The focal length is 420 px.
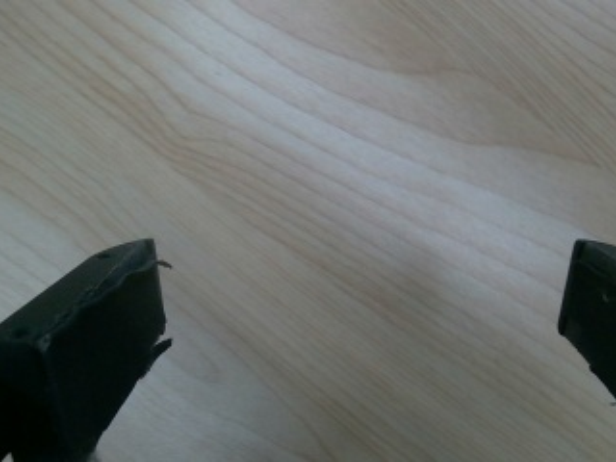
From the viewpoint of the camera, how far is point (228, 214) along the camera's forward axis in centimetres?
13.7

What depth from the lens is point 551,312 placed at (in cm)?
13.5

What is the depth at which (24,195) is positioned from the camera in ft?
0.454

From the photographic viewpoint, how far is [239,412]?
0.445 feet

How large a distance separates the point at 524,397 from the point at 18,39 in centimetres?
20.3

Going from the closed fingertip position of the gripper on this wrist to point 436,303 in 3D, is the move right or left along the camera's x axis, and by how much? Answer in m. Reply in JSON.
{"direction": "right", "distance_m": 0.028}

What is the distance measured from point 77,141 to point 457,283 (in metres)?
0.132

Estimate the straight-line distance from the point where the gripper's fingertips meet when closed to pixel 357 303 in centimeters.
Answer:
2.9

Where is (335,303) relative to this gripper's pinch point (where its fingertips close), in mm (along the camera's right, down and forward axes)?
(-5, 17, 24)

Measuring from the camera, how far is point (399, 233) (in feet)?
0.446

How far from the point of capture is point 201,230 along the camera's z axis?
0.137 meters

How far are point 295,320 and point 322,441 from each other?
40 mm

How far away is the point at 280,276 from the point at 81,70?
93 millimetres

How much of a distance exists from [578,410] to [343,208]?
0.337 ft

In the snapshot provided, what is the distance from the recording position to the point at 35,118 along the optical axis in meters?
0.139

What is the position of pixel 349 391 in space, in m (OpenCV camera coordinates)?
(0.014, 0.052, 0.135)

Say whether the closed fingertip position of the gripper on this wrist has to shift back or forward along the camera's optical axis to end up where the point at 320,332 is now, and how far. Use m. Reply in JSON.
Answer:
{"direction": "forward", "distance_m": 0.024}

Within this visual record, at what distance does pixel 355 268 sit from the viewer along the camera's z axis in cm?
13.6

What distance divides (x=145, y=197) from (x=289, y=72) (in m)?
0.062

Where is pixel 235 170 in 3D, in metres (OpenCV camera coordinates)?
(-0.023, -0.020, 0.137)

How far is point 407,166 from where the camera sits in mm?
137

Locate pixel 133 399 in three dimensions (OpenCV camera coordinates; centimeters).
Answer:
(-5.5, 5.4, 13.6)
